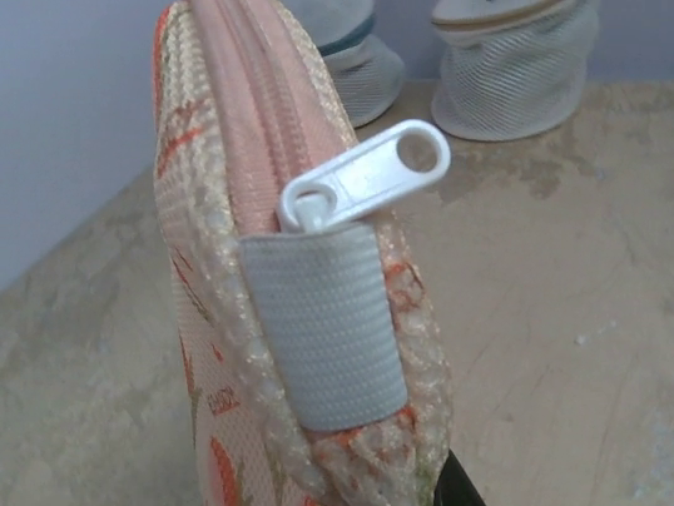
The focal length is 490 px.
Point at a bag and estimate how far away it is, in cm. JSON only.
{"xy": [514, 67], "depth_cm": 45.6}
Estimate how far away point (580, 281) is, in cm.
36.6
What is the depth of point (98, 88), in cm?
55.6
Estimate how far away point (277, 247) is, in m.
0.07
